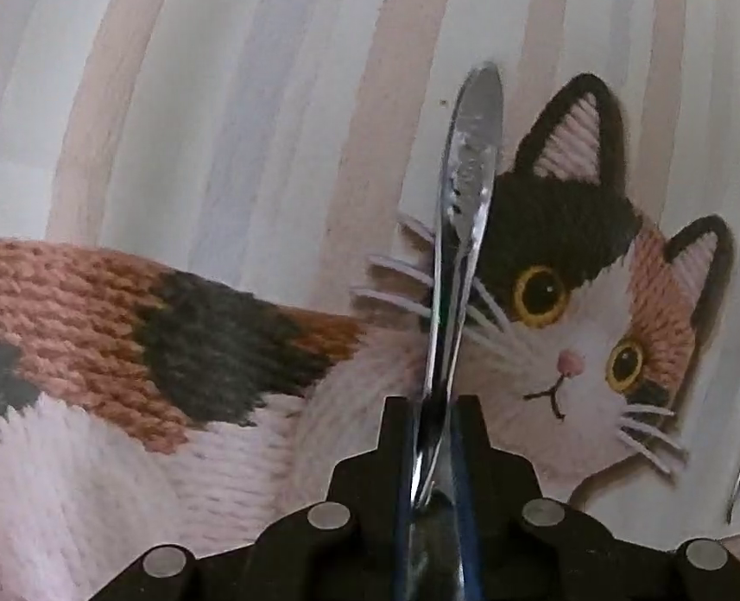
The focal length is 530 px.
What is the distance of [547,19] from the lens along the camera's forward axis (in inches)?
4.74

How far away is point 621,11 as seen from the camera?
125 mm

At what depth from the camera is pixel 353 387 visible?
13.3 cm

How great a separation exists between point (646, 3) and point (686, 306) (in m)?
0.10

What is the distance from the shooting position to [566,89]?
0.411 ft

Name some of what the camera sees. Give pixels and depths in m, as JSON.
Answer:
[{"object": "spoon", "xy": [462, 223], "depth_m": 0.122}]

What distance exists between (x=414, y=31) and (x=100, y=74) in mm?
73

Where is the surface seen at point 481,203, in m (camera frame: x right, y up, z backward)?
(0.026, 0.023, -0.123)

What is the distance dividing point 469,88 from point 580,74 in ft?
0.11

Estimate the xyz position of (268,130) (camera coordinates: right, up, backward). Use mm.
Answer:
(-22, 37, -111)

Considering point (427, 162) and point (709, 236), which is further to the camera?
point (709, 236)

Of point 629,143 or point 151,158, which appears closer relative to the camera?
point 151,158

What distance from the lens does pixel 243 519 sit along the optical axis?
13.5 cm

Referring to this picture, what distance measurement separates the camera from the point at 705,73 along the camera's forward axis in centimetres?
13.6

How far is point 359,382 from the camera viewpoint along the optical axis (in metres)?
0.13

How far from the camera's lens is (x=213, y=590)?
7.0cm

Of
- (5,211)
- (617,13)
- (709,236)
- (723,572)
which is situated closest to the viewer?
(723,572)

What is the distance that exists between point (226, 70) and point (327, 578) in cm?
10.0
